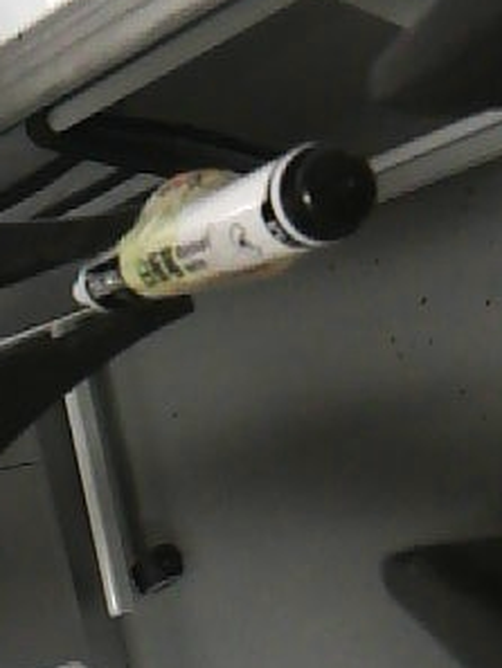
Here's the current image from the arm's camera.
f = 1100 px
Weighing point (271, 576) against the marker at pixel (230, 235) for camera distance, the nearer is the marker at pixel (230, 235).
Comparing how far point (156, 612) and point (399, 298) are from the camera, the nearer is point (399, 298).
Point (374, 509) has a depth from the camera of 1.26 meters.
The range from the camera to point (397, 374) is 1.22 meters.
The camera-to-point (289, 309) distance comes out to 1.27 meters.
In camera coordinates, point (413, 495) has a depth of 1.23 meters.
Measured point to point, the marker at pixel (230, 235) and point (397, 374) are 1.06 meters apart.
